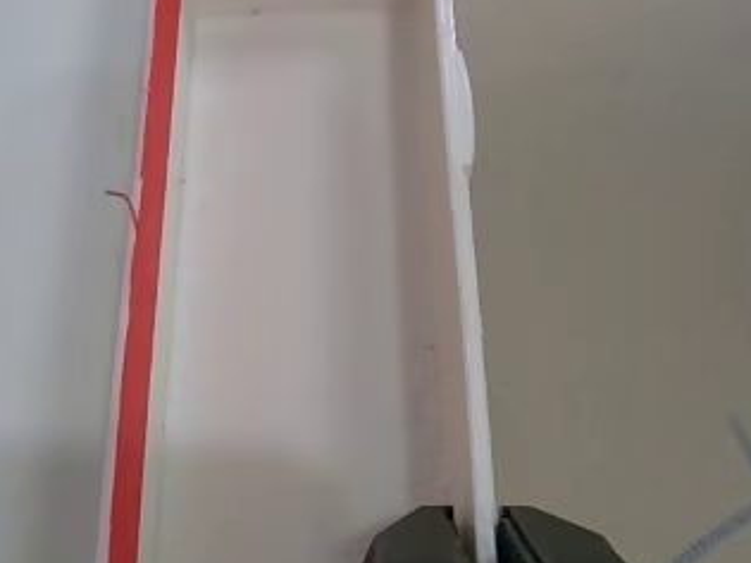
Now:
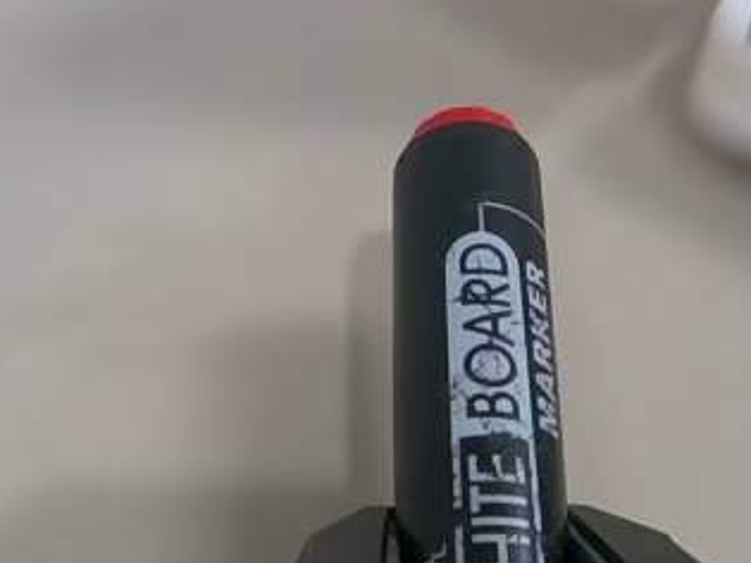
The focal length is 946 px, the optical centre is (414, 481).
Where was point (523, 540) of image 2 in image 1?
moved
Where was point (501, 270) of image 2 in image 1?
out of view
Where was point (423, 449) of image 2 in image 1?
moved
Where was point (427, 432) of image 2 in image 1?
moved
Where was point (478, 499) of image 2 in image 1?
moved
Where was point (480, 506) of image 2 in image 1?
moved
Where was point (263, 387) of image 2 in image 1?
out of view
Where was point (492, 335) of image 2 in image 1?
out of view
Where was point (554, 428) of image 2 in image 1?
moved
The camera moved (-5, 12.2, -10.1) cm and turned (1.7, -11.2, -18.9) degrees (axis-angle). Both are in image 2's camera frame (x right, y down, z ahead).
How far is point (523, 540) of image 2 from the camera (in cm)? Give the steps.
Match in image 1: it moved, so can't triangulate
Estimated depth ≈ 8.6 cm
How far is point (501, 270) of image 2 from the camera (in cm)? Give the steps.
Match in image 1: out of view, so can't triangulate
Estimated depth ≈ 10.3 cm
